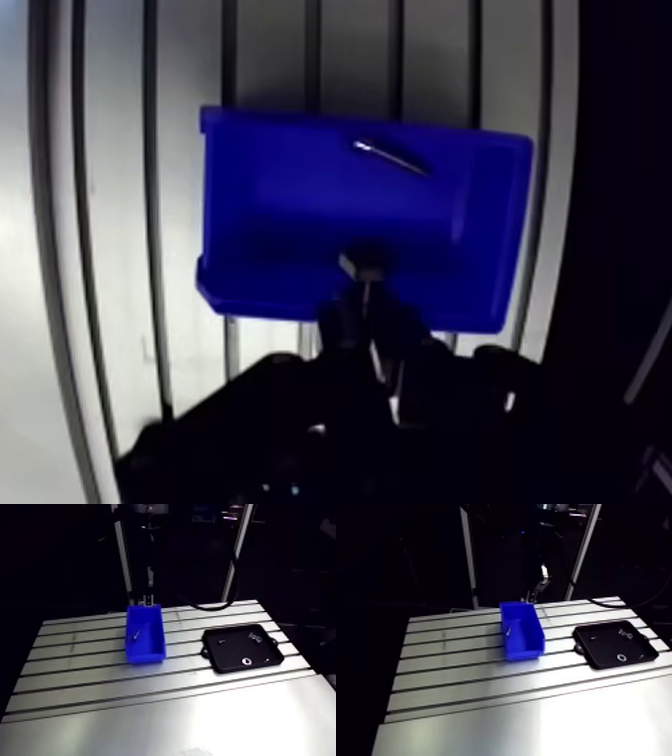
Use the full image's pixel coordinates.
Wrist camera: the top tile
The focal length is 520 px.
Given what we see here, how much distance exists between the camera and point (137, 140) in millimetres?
298

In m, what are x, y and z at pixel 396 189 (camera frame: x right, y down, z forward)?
(0.037, -0.038, 0.312)

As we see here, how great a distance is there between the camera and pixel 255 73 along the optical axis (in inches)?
11.47

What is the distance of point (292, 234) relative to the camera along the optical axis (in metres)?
0.316

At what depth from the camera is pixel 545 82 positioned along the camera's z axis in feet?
1.008

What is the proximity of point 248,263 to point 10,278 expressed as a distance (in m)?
0.175

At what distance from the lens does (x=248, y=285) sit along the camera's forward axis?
0.894 feet

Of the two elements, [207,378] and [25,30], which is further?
[207,378]

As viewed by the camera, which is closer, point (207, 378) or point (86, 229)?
point (86, 229)

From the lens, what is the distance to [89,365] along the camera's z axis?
0.341 metres

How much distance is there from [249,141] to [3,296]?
210 millimetres

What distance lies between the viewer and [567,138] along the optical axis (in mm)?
311

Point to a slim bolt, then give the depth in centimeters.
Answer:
(388,155), 29.7 centimeters

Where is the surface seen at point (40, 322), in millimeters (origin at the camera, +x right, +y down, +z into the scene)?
(-206, 50, 316)

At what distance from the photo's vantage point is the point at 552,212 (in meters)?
0.324

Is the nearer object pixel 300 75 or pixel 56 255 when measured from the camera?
pixel 300 75

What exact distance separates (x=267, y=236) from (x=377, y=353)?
17.2cm

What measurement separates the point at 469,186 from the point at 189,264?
0.599 ft
